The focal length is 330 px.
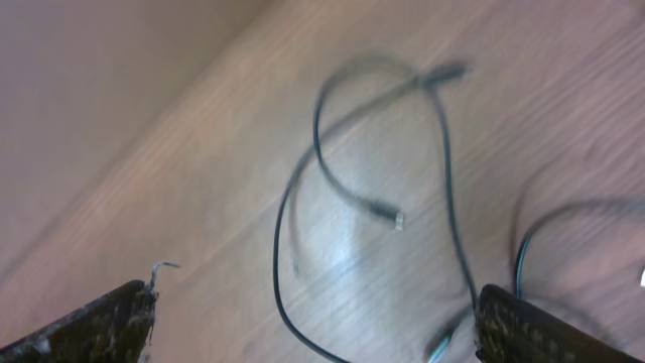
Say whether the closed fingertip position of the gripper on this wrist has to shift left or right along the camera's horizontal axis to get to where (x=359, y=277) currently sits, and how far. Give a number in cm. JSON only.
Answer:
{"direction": "right", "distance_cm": 3.7}

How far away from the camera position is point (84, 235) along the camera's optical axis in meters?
0.387

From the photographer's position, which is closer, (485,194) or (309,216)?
(485,194)

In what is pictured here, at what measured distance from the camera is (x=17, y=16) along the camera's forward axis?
0.222 m

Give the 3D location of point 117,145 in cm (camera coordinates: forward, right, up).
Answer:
(37.5, -23.4, 4.0)

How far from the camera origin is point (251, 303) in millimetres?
326

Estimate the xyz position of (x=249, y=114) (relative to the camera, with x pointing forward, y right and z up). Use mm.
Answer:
(341, -73, 68)

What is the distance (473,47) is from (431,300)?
0.741 feet

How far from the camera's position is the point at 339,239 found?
0.308 meters

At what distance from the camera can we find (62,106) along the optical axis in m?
0.295

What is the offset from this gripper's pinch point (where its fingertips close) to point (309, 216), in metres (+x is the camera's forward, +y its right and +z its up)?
(0.222, -0.009, 0.000)

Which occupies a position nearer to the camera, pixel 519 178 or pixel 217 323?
pixel 519 178

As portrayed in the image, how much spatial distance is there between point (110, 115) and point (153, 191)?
3.54 inches

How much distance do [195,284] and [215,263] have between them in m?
0.033

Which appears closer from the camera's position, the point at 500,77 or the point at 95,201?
the point at 500,77

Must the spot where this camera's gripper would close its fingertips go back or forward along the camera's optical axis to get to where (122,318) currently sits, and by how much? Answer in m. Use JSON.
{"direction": "back", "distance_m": 0.017}

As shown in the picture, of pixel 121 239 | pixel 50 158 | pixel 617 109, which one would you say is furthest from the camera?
pixel 121 239

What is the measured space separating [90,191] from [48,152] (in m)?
0.077

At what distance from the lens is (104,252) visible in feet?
1.237

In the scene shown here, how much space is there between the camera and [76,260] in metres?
0.387

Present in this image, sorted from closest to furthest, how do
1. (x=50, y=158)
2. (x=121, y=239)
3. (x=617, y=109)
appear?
1. (x=617, y=109)
2. (x=50, y=158)
3. (x=121, y=239)

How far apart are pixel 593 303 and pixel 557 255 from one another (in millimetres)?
42

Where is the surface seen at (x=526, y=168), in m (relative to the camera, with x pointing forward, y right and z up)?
(0.271, 0.173, 0.009)

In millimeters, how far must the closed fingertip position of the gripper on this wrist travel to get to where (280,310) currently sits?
244

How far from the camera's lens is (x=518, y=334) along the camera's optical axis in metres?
0.077

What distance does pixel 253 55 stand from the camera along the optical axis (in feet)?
1.132

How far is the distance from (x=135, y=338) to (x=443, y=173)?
261mm
